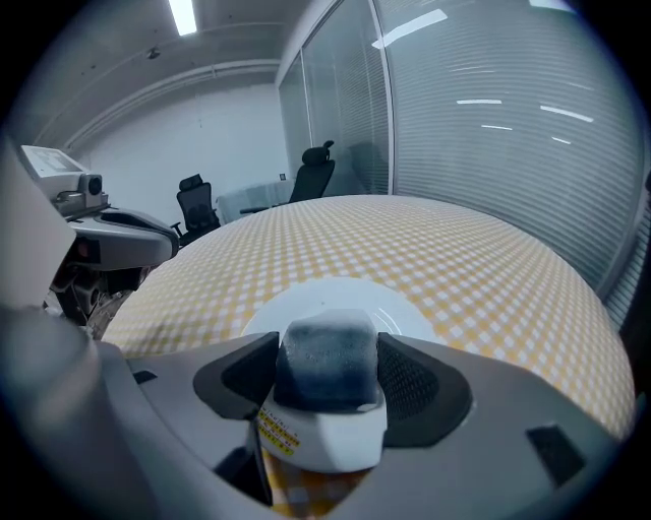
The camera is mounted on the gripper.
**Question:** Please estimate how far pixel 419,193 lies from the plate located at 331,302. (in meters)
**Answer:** 0.809 m

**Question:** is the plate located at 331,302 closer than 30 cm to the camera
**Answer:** yes

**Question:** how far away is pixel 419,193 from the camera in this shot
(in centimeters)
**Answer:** 67.8 cm

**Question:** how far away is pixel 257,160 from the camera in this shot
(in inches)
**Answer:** 86.3 in

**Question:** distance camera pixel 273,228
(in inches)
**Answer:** 14.6 in

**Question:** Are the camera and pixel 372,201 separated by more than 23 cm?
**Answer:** yes

